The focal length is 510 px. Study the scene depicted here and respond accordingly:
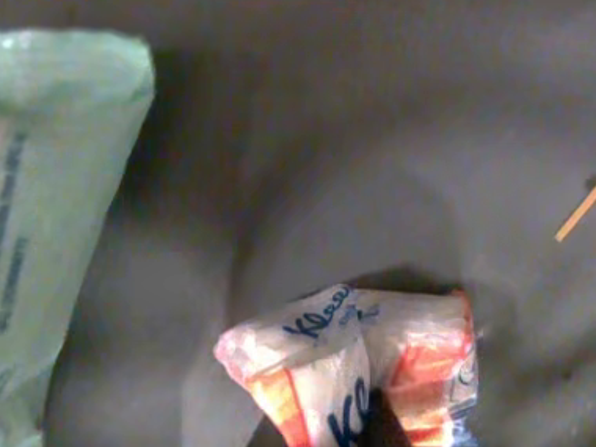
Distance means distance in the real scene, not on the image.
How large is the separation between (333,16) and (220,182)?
1.39 inches

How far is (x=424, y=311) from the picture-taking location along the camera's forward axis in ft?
0.319

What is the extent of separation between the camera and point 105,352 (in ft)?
0.329

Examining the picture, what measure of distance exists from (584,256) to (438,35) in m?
0.055

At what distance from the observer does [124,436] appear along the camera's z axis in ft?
0.343

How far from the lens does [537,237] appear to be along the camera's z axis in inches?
3.96

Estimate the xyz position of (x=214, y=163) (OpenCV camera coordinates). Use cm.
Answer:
(-1.5, -1.1, 9.3)

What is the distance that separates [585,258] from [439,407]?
44mm

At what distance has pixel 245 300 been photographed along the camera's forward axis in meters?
0.100

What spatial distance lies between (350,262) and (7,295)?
0.057 m

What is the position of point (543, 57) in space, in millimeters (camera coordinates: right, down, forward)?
(46, -31, 92)

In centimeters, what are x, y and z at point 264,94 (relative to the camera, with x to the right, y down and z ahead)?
(-0.6, -2.3, 9.1)

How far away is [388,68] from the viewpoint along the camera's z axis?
3.60 inches

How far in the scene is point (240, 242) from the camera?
0.097m

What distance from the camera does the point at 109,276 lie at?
0.318 feet

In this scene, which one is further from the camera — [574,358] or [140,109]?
[574,358]

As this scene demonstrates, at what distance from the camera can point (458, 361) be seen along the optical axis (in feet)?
0.322

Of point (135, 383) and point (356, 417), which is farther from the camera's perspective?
point (135, 383)

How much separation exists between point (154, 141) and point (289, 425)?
0.053 m

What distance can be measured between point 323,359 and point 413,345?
0.074 ft
